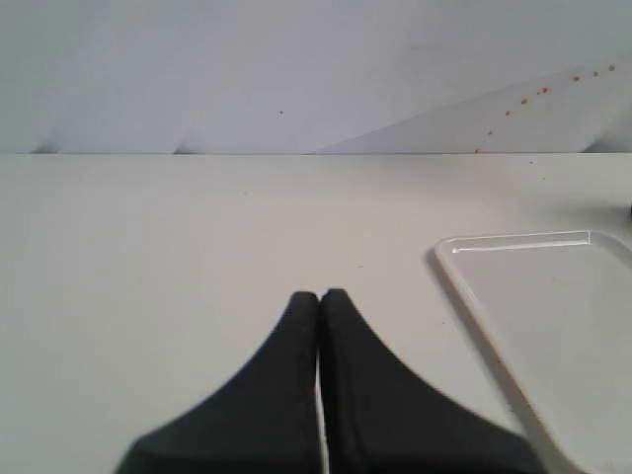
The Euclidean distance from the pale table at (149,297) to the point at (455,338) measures 0.256 m.
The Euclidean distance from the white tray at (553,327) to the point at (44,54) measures 0.588 m.
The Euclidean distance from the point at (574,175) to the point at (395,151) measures 0.237 m.
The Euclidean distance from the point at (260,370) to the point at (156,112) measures 0.586 m.
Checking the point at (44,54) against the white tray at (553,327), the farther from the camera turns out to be the point at (44,54).
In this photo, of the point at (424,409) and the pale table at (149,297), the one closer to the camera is the point at (424,409).
